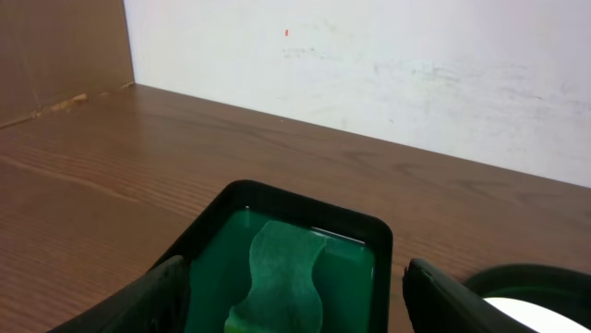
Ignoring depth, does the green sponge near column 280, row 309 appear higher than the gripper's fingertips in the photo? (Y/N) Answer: N
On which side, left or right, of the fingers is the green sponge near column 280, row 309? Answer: left
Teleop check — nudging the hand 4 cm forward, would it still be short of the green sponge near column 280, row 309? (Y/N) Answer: Y
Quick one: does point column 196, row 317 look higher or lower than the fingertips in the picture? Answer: lower
